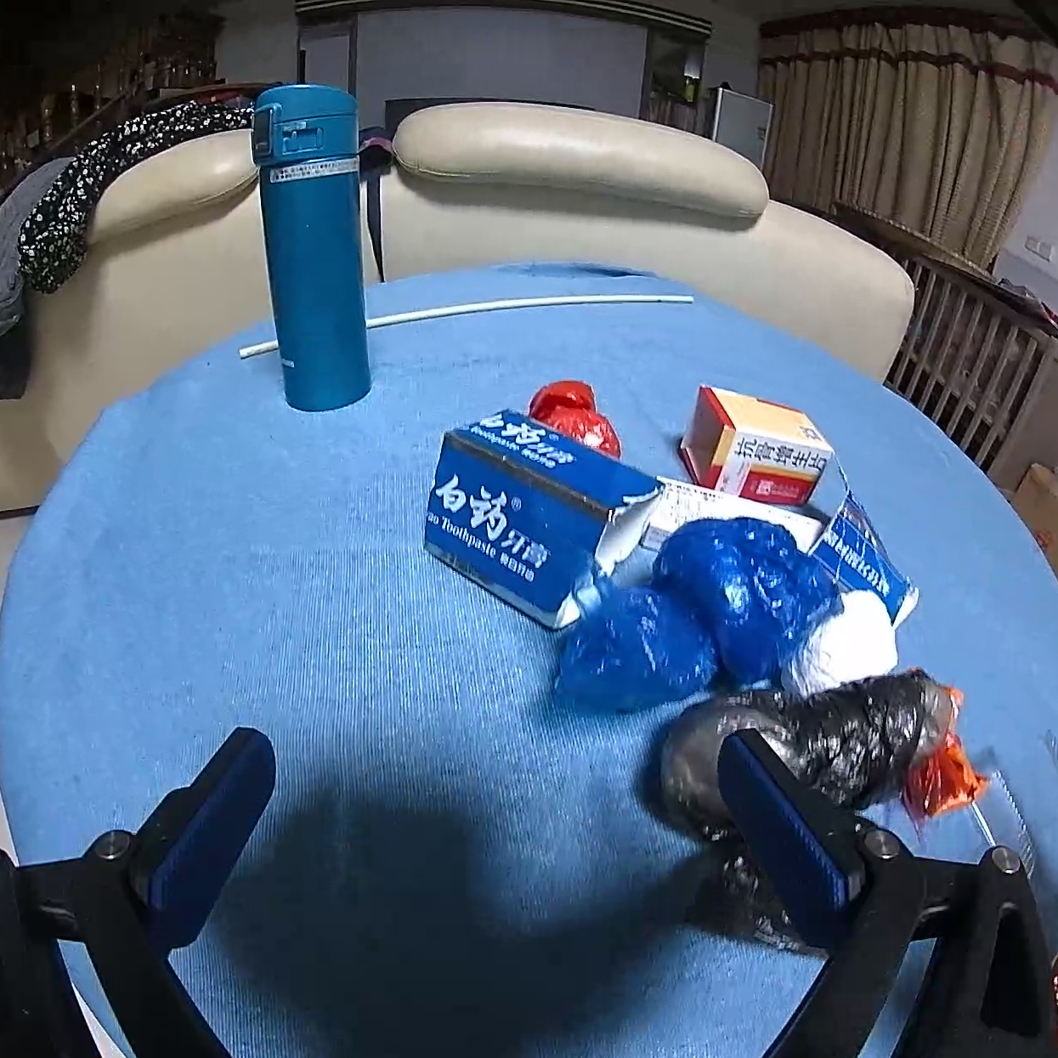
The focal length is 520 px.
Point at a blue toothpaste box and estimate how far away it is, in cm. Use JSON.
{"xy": [529, 508], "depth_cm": 20.3}
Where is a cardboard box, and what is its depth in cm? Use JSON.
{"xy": [746, 446], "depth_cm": 26.0}
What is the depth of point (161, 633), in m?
0.201
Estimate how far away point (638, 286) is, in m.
0.590
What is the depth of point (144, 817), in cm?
14.6
